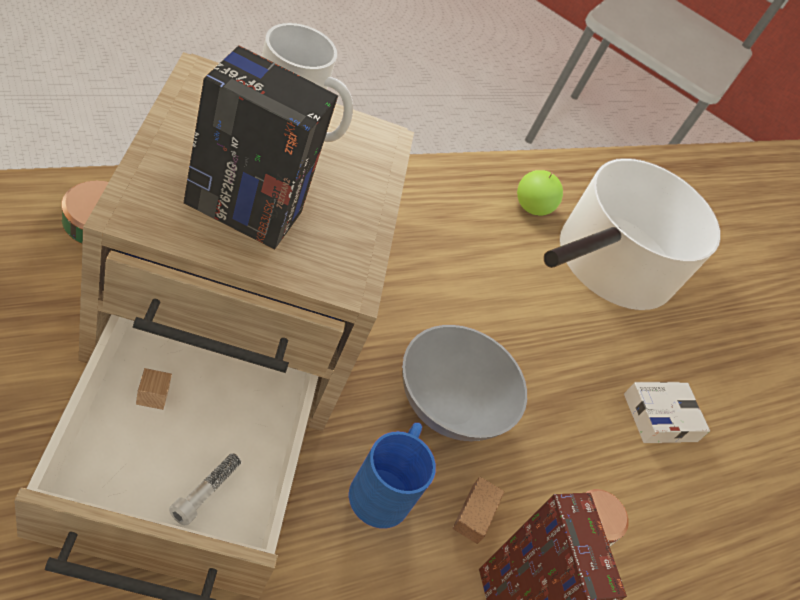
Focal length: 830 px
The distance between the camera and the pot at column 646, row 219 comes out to 131.8 centimeters.
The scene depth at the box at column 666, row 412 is 106.4 centimeters.
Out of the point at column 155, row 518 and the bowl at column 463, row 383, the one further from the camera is the bowl at column 463, row 383.
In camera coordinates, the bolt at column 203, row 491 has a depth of 79.7 centimeters.
